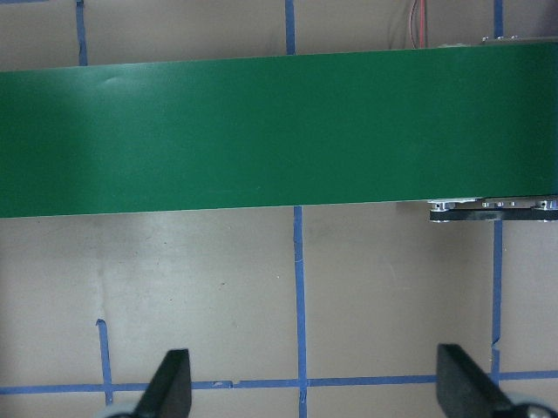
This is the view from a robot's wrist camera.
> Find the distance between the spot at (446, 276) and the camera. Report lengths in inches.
19.2in.
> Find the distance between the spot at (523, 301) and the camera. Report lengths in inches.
19.3in.
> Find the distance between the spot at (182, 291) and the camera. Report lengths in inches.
19.6in.
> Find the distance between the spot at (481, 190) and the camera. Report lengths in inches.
16.0in.
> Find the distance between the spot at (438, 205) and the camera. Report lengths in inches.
17.0in.
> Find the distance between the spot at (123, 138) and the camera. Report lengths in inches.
16.1in.
